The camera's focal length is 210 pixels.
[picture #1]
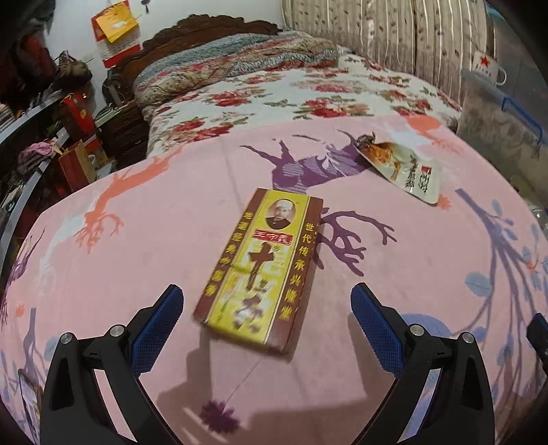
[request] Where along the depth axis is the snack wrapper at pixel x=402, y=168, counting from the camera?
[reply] Roughly 21.4 centimeters.
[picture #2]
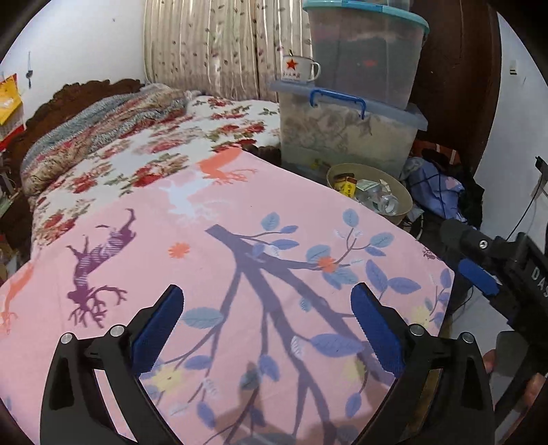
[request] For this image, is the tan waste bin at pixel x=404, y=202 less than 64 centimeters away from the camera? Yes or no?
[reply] Yes.
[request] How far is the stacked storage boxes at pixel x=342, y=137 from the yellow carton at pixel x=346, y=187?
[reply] Roughly 20.9 centimeters.
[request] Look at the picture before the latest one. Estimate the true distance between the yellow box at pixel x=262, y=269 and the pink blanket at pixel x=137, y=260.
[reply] Roughly 13.5 centimeters.
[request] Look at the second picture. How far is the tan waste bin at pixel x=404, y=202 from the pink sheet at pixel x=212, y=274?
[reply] Roughly 44.8 centimeters.
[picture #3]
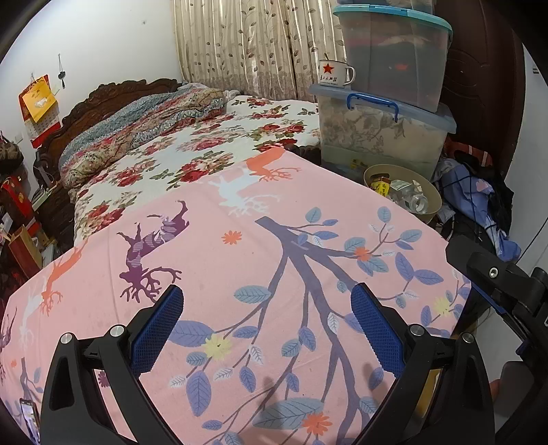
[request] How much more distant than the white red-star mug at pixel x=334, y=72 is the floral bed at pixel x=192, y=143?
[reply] Roughly 47.9 centimeters.
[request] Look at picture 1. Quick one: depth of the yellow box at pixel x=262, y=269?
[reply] Roughly 13.1 centimeters.
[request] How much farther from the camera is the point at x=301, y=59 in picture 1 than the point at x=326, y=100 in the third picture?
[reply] 45.2 centimeters.
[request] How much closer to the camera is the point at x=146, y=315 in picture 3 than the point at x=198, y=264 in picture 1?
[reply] 9.7 centimeters.
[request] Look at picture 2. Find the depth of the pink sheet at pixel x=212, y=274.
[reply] Roughly 25.0 centimeters.
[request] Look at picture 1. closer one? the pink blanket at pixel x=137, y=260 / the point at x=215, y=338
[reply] The point at x=215, y=338.
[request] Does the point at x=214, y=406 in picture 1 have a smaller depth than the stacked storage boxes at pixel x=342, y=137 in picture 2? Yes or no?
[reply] Yes.
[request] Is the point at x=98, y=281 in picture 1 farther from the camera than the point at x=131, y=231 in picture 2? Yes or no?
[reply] No.
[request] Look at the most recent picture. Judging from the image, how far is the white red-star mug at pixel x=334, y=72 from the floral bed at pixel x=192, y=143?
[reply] Roughly 75.1 centimeters.
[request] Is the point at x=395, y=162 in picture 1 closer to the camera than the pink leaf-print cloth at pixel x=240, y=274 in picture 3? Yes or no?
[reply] Yes.
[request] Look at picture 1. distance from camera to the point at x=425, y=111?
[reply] Roughly 53.9 centimeters.
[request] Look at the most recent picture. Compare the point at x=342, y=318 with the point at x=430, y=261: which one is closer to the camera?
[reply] The point at x=342, y=318.
